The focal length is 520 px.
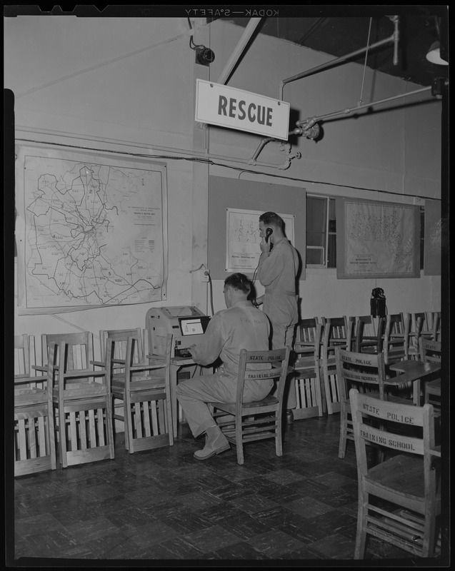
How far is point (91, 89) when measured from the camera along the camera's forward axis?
4.61 metres

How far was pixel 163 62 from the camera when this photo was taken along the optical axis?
5059 mm

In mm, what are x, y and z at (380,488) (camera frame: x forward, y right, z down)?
(2279, 676, 898)

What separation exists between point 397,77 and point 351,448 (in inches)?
216

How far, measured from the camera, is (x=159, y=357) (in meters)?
4.59

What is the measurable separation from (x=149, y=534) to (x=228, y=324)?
158 centimetres

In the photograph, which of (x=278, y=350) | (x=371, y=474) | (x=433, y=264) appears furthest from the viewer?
(x=433, y=264)

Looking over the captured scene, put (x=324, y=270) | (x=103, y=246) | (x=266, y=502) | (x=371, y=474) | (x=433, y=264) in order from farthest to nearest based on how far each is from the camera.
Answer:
1. (x=433, y=264)
2. (x=324, y=270)
3. (x=103, y=246)
4. (x=266, y=502)
5. (x=371, y=474)

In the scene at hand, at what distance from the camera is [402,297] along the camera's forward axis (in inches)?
303

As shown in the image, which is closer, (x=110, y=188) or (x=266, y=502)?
(x=266, y=502)

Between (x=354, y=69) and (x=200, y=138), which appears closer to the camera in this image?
(x=200, y=138)

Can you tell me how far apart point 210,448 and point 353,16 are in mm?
2990

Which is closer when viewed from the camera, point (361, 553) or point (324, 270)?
point (361, 553)

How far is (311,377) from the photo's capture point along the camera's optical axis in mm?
5195

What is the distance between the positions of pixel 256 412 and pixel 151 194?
2385 mm

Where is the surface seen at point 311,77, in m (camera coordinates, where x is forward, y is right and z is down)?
(6.44, 1.04, -2.60)

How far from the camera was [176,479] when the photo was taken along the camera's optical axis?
11.5 feet

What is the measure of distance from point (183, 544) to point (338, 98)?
5.84m

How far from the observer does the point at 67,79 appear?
4.46m

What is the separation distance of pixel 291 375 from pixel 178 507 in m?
2.28

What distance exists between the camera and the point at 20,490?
334cm

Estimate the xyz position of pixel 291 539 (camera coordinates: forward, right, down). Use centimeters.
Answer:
(269, 34, 133)

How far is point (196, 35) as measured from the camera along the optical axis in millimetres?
5273
